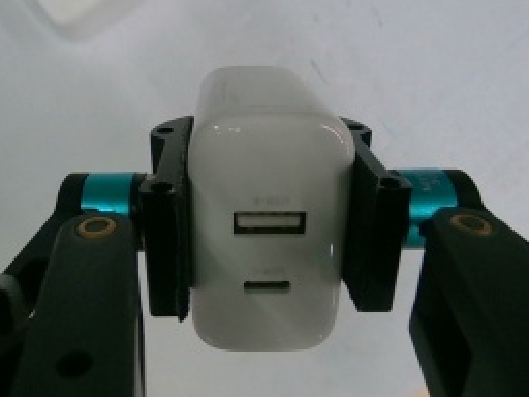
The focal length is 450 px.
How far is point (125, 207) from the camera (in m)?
0.09
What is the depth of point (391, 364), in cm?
25.4
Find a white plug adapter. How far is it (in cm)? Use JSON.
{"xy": [271, 149], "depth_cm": 8.6}
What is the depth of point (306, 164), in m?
0.09
